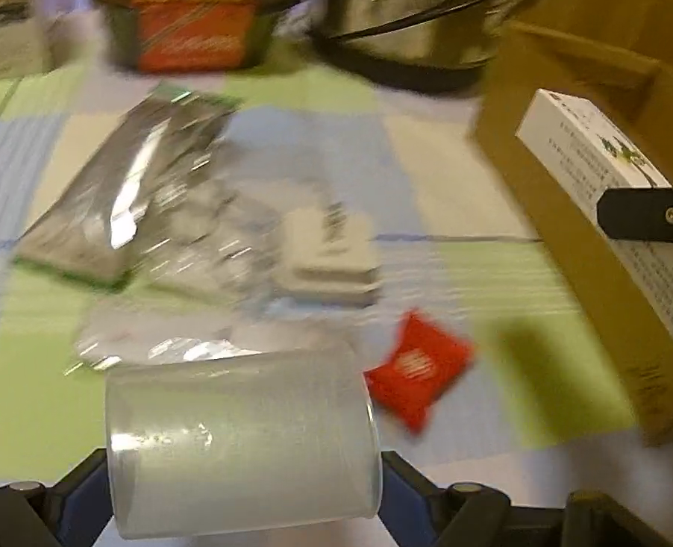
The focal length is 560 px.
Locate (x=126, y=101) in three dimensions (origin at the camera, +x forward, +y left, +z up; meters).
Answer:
(0.475, 0.189, 0.165)

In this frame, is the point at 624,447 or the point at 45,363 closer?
the point at 45,363

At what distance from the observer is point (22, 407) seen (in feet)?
0.828

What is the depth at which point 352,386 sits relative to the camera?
5.91 inches

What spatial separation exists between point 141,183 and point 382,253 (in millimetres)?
169

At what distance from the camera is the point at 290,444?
13.7 centimetres

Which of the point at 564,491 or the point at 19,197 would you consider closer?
the point at 564,491

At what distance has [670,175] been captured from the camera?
51.1 cm

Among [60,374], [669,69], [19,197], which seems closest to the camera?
[60,374]

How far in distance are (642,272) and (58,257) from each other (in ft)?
1.034

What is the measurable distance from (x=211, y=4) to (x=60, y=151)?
0.640 ft

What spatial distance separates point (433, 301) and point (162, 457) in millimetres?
261

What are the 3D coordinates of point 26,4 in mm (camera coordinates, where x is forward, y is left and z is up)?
(433, 285, 271)

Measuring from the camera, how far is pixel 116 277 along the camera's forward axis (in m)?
0.313

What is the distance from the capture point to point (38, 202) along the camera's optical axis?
0.364 meters

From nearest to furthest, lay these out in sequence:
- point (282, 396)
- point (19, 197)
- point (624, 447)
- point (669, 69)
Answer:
point (282, 396)
point (624, 447)
point (19, 197)
point (669, 69)

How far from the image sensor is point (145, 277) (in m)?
0.326

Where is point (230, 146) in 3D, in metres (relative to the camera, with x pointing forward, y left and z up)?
(0.447, 0.085, 0.106)

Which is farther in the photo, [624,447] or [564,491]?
[624,447]

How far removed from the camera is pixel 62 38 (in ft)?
1.833

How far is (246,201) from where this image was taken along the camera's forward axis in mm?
403

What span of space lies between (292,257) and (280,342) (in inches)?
2.31

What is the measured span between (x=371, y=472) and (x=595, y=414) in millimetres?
247
